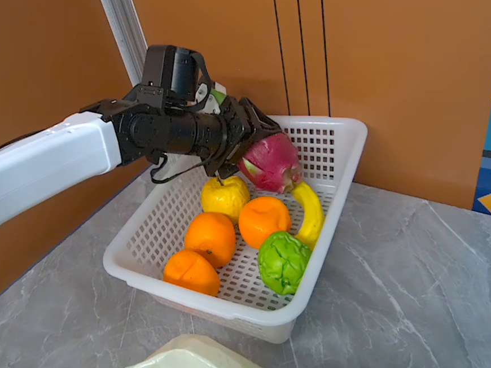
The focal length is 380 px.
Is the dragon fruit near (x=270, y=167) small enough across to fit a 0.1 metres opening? yes
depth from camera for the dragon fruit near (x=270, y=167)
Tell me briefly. Its depth is about 0.574 metres.
